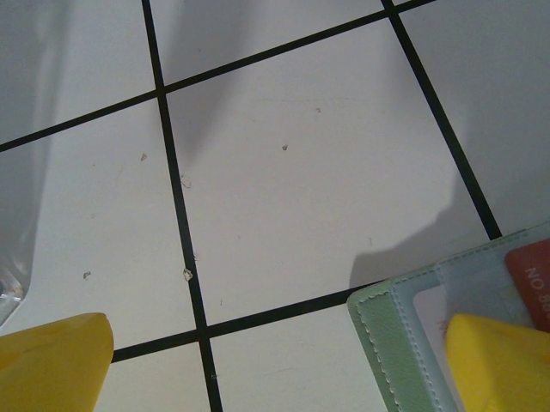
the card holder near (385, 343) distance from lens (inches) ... 4
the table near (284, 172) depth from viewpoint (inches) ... 5
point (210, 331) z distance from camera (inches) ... 5
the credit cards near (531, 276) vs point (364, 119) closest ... credit cards near (531, 276)
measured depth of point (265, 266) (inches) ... 5
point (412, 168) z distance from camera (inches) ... 5
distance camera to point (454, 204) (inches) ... 4
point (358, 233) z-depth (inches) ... 4
